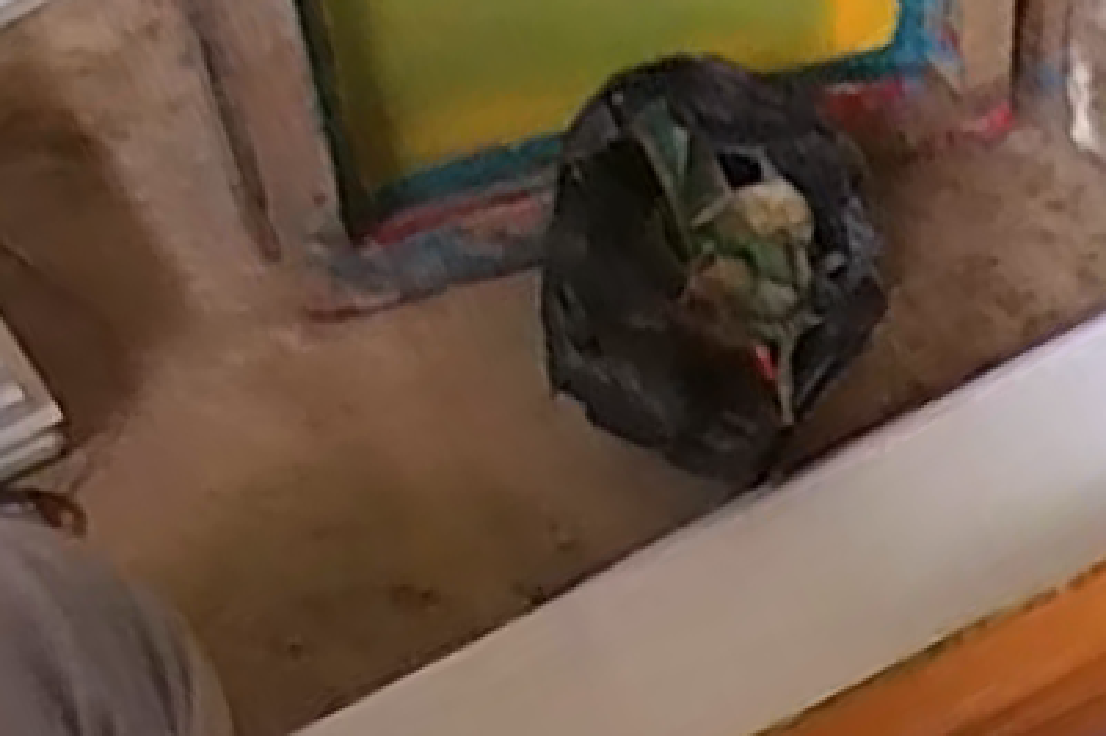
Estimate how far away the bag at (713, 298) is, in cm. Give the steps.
Edge pixels: (715, 58), (715, 484)
True size ~ 18.6 cm
Size in the image = 484 - 58 = 426 px
Focal length ~ 1830 px
Distance from the camera = focal length * true size / size in the image = 1830 * 18.6 / 426 = 79.9 cm
